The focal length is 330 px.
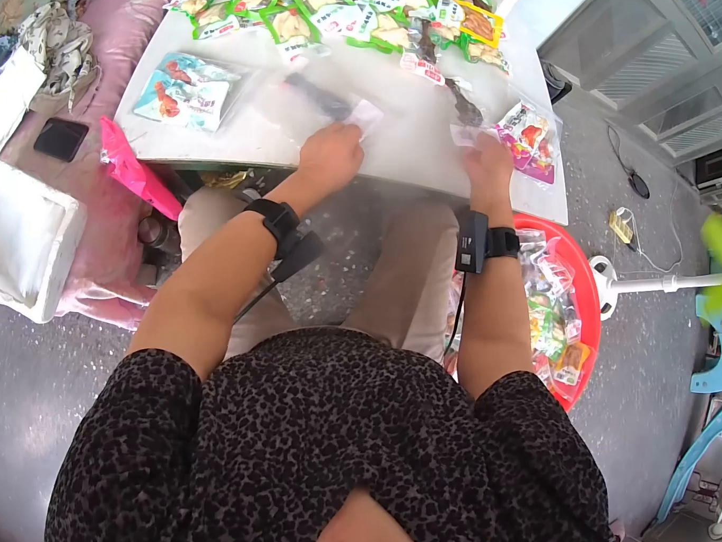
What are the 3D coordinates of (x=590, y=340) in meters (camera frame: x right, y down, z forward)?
(0.759, 0.213, 0.853)

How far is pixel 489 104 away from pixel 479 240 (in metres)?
0.303

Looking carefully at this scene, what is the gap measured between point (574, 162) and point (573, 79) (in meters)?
0.370

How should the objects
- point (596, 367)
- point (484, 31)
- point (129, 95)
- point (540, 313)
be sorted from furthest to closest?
point (596, 367), point (540, 313), point (484, 31), point (129, 95)

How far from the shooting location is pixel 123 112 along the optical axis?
37.5 cm

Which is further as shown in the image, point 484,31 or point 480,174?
point 484,31

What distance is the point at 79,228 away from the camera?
1.221 feet

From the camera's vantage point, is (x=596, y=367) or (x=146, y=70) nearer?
(x=146, y=70)

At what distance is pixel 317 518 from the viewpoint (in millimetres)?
134

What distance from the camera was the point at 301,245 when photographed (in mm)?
371

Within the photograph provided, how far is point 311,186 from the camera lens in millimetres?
366

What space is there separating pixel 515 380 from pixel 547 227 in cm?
72.8

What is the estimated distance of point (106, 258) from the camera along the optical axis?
46.0cm

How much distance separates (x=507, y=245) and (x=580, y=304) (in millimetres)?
744

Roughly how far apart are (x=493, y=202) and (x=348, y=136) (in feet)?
0.652

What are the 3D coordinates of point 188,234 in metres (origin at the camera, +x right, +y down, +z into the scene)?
(-0.244, -0.054, 0.416)

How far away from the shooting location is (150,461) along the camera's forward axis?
12.0 centimetres

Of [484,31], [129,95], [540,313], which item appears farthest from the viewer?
[540,313]

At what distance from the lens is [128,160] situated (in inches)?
14.59

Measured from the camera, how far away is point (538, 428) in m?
0.177

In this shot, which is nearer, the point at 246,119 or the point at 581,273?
the point at 246,119

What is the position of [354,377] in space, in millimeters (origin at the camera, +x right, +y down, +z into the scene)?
(-4, 84, 250)

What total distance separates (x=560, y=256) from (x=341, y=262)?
67.5cm
